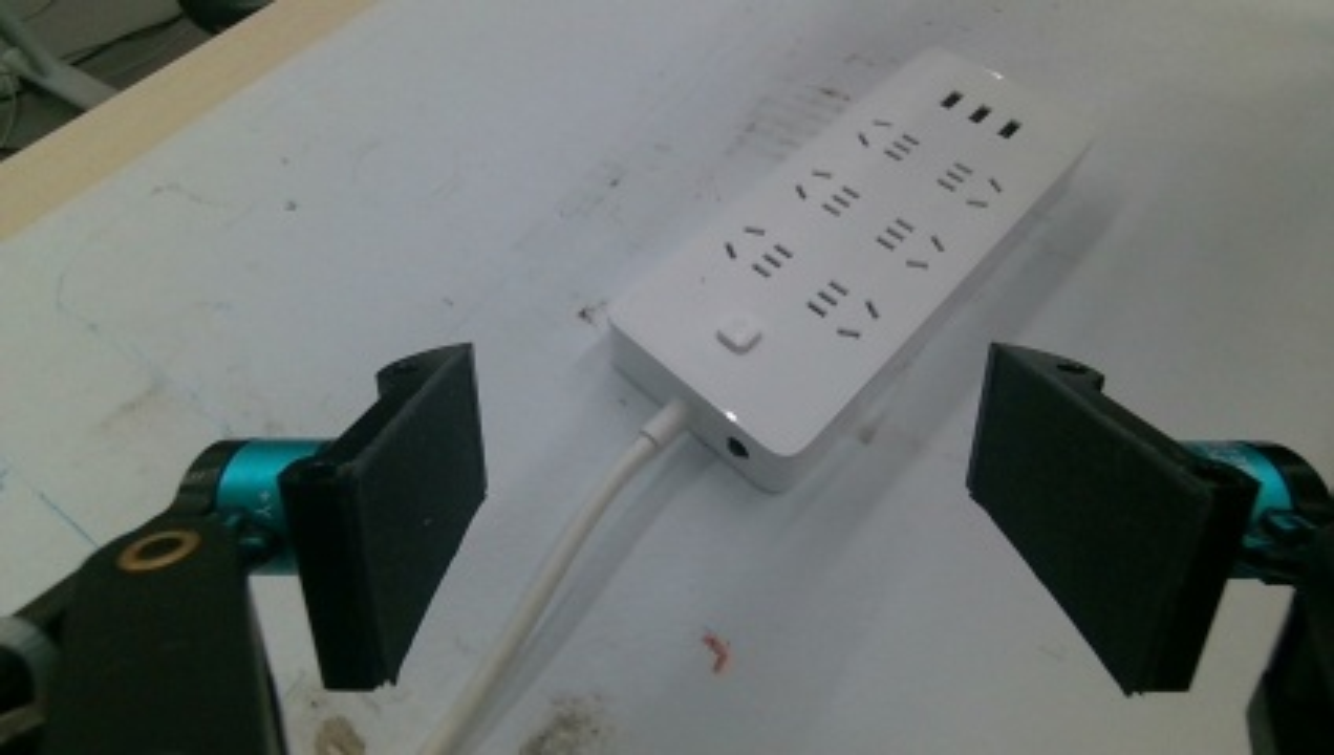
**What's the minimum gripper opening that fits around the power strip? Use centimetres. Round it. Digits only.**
9

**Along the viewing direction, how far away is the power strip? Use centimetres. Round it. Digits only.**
24

